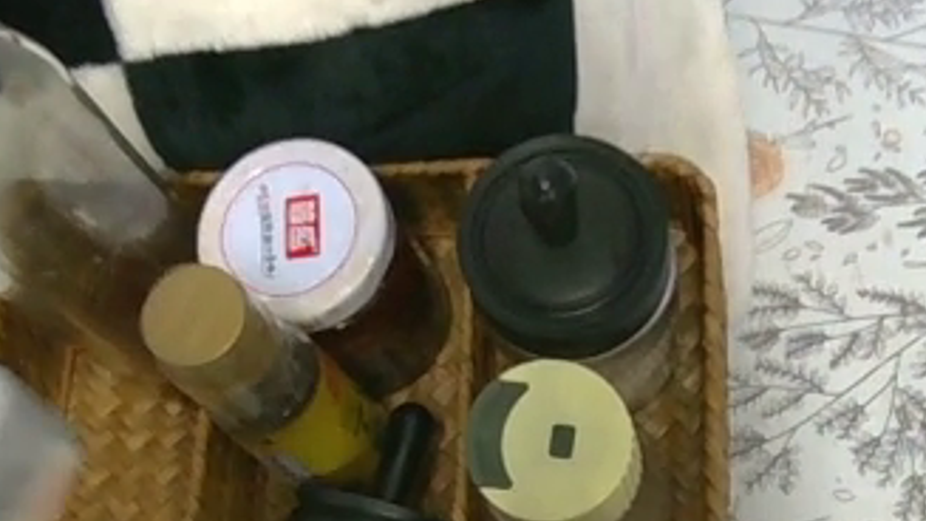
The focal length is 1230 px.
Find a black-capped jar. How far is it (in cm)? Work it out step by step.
Position in the image: (567, 213)
Edge pixels: (567, 137), (567, 358)
Span in the image = 358 − 137 = 221 px
Actual span ≈ 6.3 cm
Distance = focal length × actual span ÷ span in the image = 1230 × 6.3 ÷ 221 = 35.1 cm
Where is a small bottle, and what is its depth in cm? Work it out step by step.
Position in the image: (250, 369)
Edge pixels: (220, 427), (301, 336)
Span in the image = √((301 − 220)² + (427 − 336)²) = 122 px
Actual span ≈ 3.5 cm
Distance = focal length × actual span ÷ span in the image = 1230 × 3.5 ÷ 122 = 35.3 cm
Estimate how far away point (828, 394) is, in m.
0.443
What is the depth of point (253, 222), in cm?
38.1
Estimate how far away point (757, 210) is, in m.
0.468
